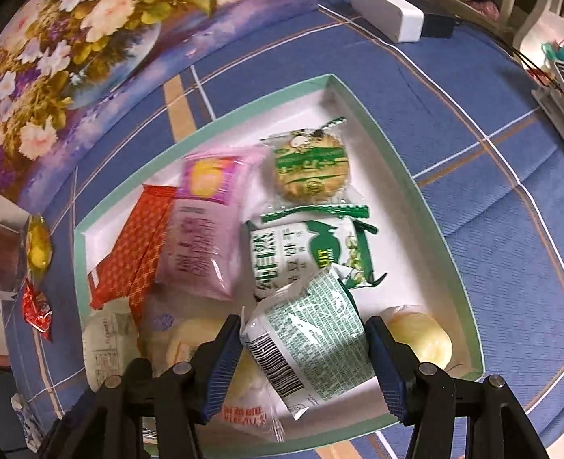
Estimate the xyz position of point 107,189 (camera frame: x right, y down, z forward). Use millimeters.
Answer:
(-212, -53, 246)

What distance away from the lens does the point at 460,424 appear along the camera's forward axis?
0.098 m

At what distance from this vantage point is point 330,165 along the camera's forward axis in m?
0.151

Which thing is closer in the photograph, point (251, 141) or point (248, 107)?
point (248, 107)

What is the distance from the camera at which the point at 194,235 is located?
5.73 inches

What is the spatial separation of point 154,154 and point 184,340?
0.198m

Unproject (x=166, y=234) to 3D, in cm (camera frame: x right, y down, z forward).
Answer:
(-7.6, 0.2, 15.2)

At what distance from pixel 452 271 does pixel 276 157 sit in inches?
5.11

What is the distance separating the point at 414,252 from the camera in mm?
142

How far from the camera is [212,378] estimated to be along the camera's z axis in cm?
6.9

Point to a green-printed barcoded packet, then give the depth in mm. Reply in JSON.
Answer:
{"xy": [313, 333], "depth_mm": 98}

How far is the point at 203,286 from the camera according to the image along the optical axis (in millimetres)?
146

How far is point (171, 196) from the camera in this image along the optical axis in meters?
0.192

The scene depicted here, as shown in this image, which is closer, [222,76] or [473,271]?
[473,271]

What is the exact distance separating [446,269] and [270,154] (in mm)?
149

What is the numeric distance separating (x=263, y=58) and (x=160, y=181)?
176 millimetres

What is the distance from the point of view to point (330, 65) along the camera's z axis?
208mm

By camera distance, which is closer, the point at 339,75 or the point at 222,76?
the point at 339,75
